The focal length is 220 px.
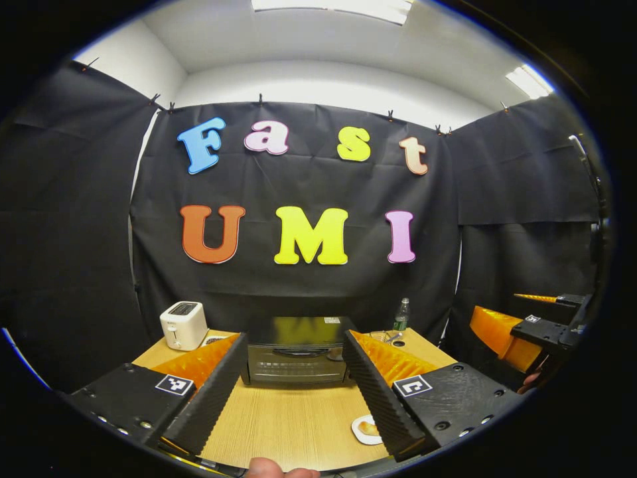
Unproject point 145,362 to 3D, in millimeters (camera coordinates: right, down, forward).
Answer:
(-495, 409, 354)

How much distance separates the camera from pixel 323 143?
3.080ft

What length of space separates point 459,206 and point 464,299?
1.852ft

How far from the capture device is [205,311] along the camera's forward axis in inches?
30.10

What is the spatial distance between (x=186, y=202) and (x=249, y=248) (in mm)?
377

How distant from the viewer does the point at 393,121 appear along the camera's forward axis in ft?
3.300

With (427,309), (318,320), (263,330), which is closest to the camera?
(263,330)

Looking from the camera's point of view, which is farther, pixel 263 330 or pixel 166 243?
pixel 166 243

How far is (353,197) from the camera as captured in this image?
0.950 meters

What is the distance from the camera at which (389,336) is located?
718mm

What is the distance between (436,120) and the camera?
106.5 cm

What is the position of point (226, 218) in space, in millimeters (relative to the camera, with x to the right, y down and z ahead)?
(-390, -100, 839)

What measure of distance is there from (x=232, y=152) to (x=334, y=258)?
0.732 m

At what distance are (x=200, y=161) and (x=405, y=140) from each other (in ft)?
3.509

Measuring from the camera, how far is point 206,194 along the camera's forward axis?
0.822m

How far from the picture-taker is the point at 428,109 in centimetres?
106.3

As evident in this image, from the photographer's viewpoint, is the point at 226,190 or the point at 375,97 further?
the point at 375,97

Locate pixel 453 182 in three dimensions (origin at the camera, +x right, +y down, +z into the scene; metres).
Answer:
(0.761, -0.357, 0.976)

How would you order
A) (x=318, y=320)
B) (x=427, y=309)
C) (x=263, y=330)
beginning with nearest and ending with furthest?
1. (x=263, y=330)
2. (x=318, y=320)
3. (x=427, y=309)

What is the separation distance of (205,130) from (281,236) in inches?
29.15

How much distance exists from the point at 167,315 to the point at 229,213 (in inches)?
21.12

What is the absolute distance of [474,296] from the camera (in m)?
0.830

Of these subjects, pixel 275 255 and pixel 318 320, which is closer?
pixel 318 320
